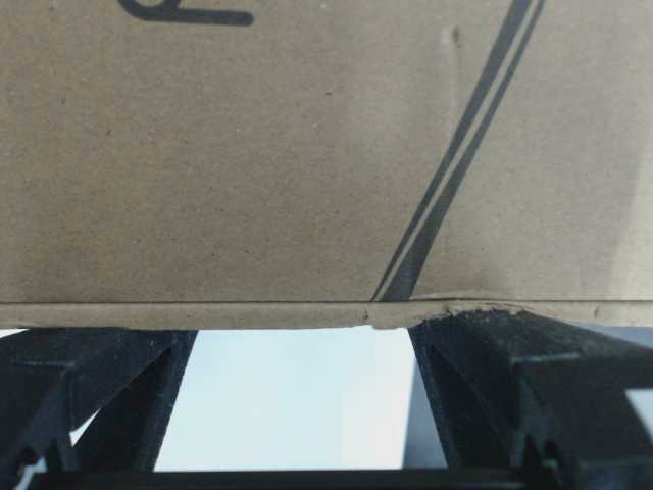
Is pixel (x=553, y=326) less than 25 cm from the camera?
Yes.
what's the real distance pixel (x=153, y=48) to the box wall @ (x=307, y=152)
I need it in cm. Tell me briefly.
Roughly 2.9 cm.
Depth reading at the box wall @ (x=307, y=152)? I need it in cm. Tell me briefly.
10.6 cm or so.
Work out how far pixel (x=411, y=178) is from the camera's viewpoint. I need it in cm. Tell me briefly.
About 10.8 cm from the camera.
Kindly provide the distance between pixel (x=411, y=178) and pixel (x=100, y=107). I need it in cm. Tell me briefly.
Just about 5.1 cm.
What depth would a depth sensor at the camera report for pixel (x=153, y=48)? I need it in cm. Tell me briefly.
I'd estimate 9.8 cm.
